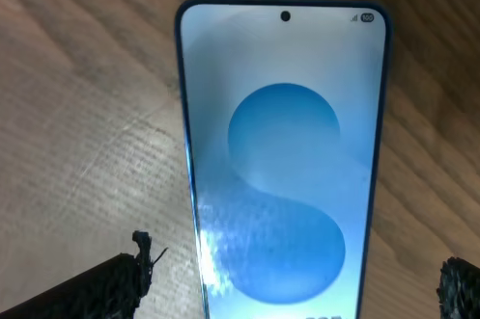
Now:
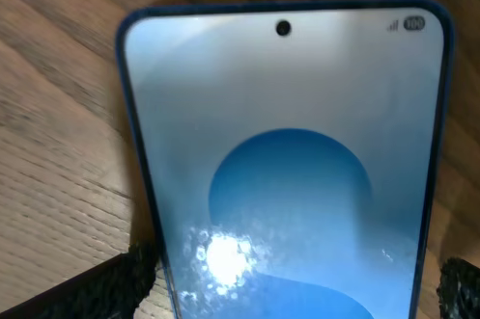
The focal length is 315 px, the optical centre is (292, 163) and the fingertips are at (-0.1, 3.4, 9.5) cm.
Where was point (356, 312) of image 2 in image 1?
[327, 225]
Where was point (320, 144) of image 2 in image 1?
[306, 95]
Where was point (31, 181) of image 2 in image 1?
[95, 119]
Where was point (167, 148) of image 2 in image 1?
[202, 94]
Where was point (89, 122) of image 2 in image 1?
[144, 76]
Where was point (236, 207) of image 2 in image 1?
[246, 139]
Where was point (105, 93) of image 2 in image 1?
[158, 55]
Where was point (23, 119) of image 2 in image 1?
[97, 72]
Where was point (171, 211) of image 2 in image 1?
[200, 141]
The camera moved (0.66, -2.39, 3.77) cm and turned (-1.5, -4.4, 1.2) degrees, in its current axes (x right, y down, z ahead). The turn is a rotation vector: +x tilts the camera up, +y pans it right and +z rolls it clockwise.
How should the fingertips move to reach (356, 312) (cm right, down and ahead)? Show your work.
Match in image 1: (327, 225)
Lens distortion: small
With the camera's turn undone = (327, 225) rotated by (1.5, 4.4, -1.2) degrees = (353, 216)
Parallax in y = 216 - 312 = -96 px
Pixels from centre = 216 - 163 = 53 px
Depth = (focal length * move down - pixels from centre * move ahead) / parallax = (315 * (-2.39) - 53 * 3.77) / (-96) = (-752.85 - 199.81) / (-96) = -952.66 / (-96) = 9.9 cm
Right of the camera = (x - centre x) * depth / focal length = (356 - 292) * 9.9 / 315 = 2.0 cm
Down from the camera = (y - centre y) * depth / focal length = (312 - 163) * 9.9 / 315 = 4.7 cm
Offset = (right, down, depth) - fingertips = (2.0, 4.7, 9.9) - (-0.1, 3.4, 9.5) = (2.1, 1.3, 0.4) cm
Between the fingers? maybe
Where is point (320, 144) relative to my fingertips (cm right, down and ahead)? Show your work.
Match in image 1: (306, 95)
Lens distortion: small
With the camera's turn undone = (306, 95) rotated by (1.5, 4.4, -1.2) degrees = (329, 85)
Parallax in y = 85 - 144 = -59 px
Pixels from centre = 85 - 163 = -78 px
Depth = (focal length * move down - pixels from centre * move ahead) / parallax = (315 * (-2.39) - (-78) * 3.77) / (-59) = (-752.85 - (-294.06)) / (-59) = -458.79 / (-59) = 7.8 cm
Right of the camera = (x - centre x) * depth / focal length = (320 - 292) * 7.8 / 315 = 0.7 cm
Down from the camera = (y - centre y) * depth / focal length = (144 - 163) * 7.8 / 315 = -0.5 cm
Offset = (right, down, depth) - fingertips = (0.7, -0.5, 7.8) - (-0.1, 3.4, 9.5) = (0.8, -3.9, -1.7) cm
Between the fingers? no
